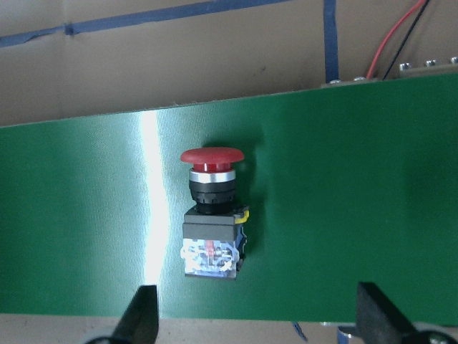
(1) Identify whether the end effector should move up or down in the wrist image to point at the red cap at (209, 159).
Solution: up
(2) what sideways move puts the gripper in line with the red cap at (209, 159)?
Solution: left by 2.5 centimeters
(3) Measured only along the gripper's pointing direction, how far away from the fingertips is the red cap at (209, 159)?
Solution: 4.5 centimeters
